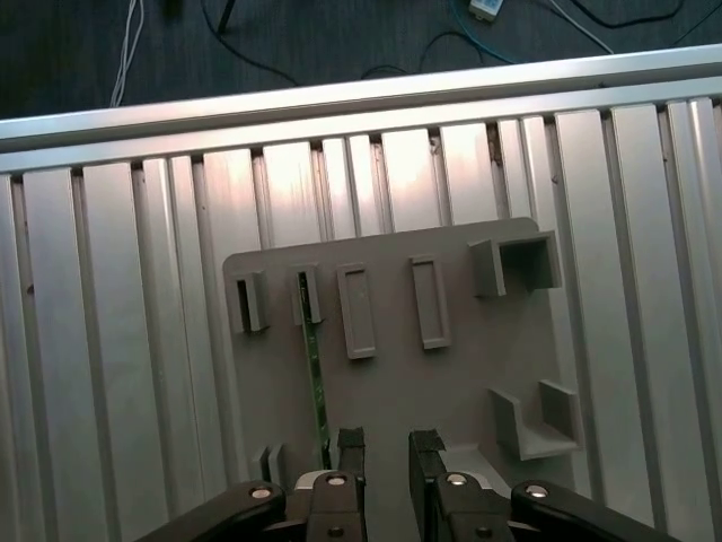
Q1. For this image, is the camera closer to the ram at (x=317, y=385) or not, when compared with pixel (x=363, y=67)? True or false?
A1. true

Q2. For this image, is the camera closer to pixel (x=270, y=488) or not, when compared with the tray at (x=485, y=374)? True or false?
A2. true

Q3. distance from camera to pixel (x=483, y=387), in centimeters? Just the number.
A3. 29

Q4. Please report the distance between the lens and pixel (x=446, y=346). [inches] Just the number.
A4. 11

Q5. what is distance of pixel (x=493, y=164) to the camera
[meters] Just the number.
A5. 0.31

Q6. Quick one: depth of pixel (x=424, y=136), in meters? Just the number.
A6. 0.30

